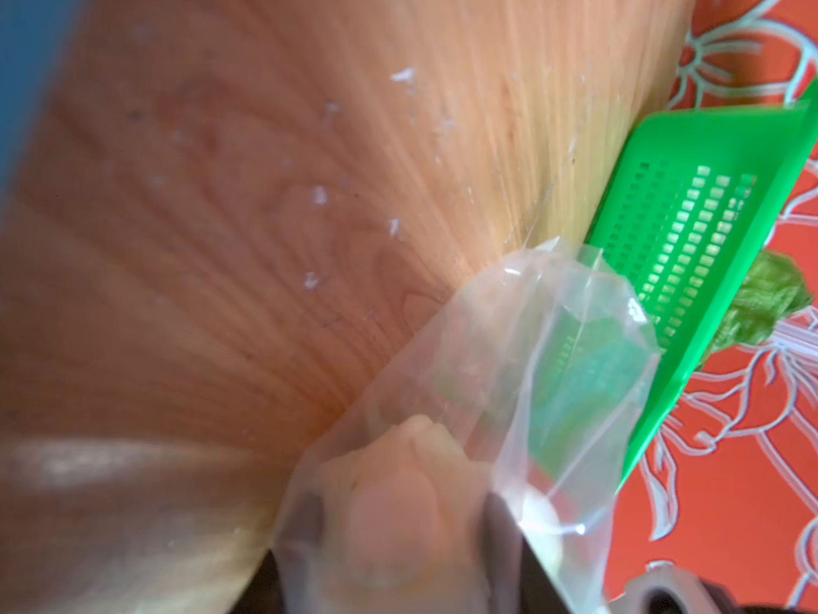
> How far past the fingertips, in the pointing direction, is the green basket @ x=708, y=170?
19.2 centimetres
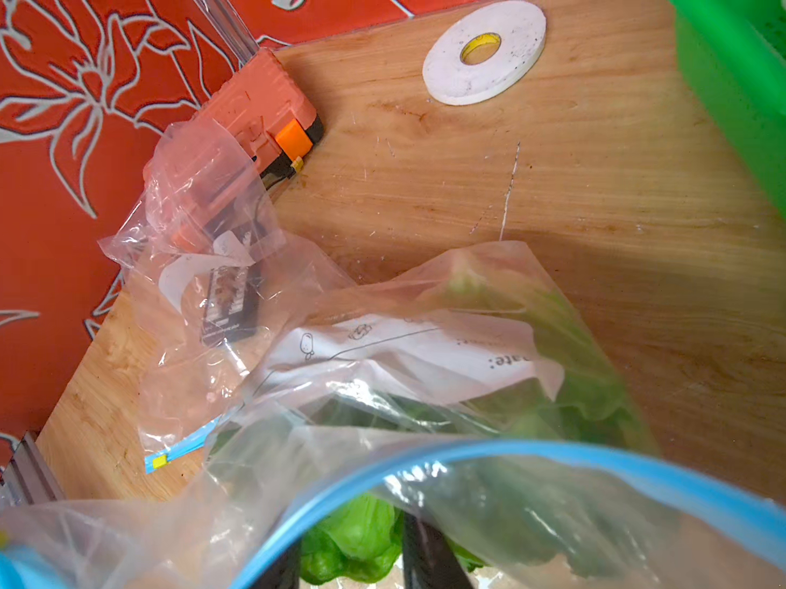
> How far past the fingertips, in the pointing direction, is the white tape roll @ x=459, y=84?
37.8 centimetres
